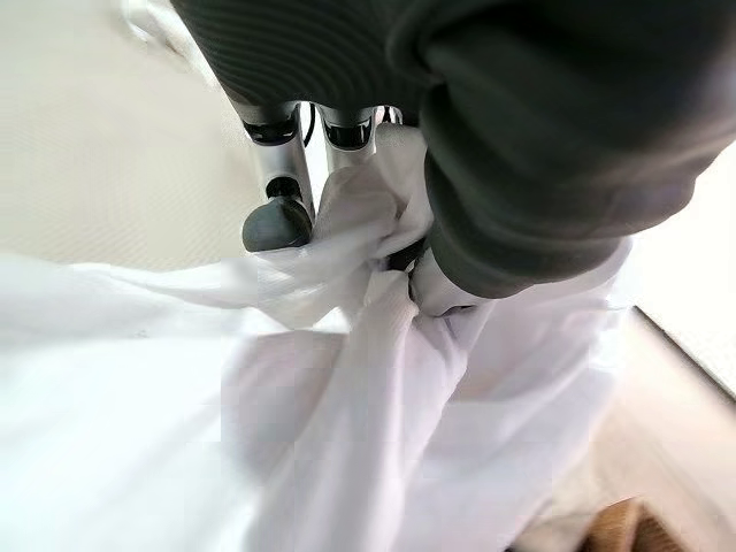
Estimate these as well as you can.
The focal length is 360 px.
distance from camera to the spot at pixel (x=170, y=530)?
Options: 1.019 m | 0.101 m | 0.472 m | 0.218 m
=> 0.101 m
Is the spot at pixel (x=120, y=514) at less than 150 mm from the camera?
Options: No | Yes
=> Yes
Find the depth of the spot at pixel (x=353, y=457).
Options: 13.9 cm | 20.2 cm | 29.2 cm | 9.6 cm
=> 9.6 cm
